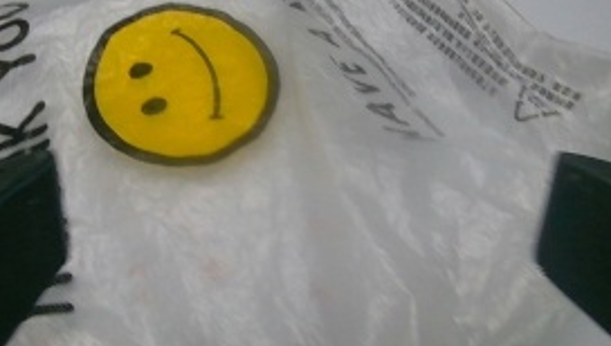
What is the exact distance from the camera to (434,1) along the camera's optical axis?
0.242 metres

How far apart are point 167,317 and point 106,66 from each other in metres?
0.137

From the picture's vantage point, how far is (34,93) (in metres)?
0.222

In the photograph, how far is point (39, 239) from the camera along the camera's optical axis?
73 mm

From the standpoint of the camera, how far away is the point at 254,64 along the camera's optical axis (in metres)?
0.231

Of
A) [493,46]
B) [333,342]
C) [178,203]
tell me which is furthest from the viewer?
[493,46]

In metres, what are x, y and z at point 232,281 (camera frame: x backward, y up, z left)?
(-0.160, -0.036, 0.024)

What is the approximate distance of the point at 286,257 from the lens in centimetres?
16.6

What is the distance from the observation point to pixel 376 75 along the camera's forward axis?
0.726 feet

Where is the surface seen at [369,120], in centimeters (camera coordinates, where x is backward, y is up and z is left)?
(-20.7, 2.2, -2.6)

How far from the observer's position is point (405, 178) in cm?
18.6

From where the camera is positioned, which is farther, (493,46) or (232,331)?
(493,46)

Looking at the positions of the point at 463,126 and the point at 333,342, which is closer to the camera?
the point at 333,342

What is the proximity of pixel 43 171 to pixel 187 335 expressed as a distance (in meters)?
0.088

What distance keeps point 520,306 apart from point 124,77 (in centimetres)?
18.7

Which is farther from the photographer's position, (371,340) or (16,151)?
(16,151)

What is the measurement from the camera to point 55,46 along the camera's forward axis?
0.245 meters

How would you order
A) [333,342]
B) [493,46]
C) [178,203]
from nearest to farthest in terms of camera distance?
1. [333,342]
2. [178,203]
3. [493,46]

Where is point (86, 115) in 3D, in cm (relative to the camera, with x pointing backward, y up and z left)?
(-21.2, 2.6, 9.9)

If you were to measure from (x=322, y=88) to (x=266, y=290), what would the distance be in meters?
0.100

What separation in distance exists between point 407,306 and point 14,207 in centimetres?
11.9

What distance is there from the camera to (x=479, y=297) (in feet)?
0.511
